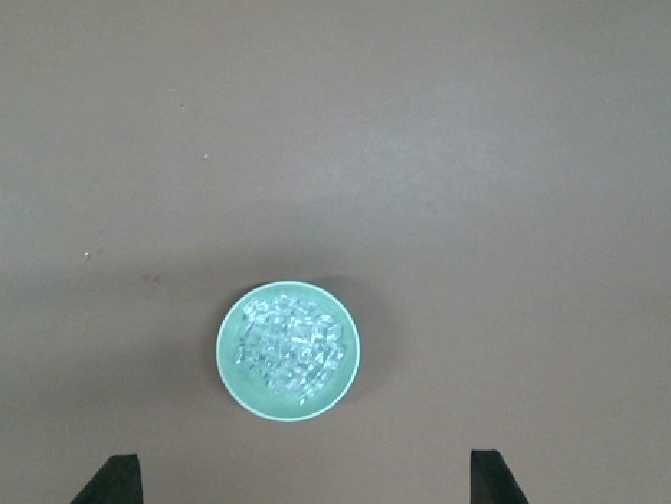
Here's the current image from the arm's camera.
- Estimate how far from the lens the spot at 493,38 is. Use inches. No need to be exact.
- 22 inches
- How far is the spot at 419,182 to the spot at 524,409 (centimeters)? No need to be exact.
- 27 centimeters
